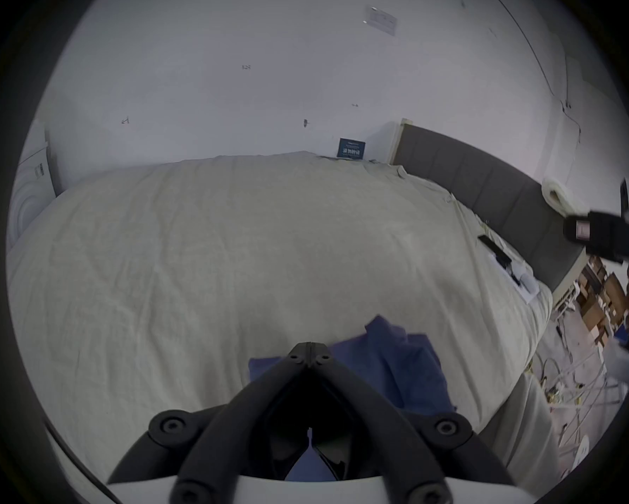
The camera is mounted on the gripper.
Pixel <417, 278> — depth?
About 34.7 centimeters.
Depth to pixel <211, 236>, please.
About 34.2 centimeters.
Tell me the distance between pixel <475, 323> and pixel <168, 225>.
About 64.0 centimeters.
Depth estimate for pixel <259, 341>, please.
About 21.5 centimeters.
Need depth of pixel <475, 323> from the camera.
About 27.7 centimeters.
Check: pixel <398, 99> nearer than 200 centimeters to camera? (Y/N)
Y.
